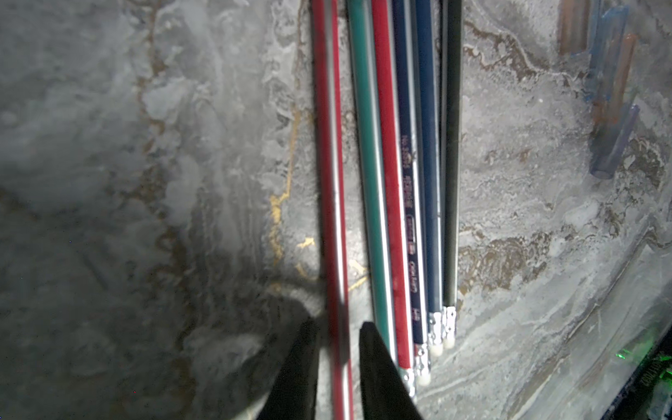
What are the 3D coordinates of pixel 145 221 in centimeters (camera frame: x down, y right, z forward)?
(0.2, -4.9, 7.3)

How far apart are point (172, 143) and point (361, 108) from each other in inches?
2.22

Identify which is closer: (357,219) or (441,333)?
(357,219)

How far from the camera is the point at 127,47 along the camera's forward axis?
2.49 inches

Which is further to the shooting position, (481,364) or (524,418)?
(524,418)

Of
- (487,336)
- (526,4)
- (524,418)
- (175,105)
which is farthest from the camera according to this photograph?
(524,418)

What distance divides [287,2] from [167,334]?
9.4 centimetres

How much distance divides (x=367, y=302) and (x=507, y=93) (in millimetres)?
106

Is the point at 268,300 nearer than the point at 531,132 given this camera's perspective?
Yes

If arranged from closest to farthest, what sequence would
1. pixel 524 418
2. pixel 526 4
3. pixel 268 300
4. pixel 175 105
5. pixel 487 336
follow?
pixel 175 105 < pixel 268 300 < pixel 526 4 < pixel 487 336 < pixel 524 418

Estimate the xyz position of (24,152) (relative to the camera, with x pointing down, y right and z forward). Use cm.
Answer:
(-1.2, -6.8, 6.0)

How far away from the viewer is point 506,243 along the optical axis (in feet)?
0.459

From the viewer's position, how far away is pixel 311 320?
98 mm

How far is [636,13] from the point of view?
0.515 feet

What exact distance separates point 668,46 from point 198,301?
32.0 centimetres

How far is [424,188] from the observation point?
0.107 meters

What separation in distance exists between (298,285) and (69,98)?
0.244 ft

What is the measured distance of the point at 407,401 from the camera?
66 mm

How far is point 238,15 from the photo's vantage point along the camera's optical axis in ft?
0.233

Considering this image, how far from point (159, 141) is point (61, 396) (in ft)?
0.208

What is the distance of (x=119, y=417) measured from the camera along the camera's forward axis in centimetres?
8.0

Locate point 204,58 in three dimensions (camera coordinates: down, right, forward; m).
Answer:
(-0.037, -0.035, 0.070)

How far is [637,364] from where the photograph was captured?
256 mm
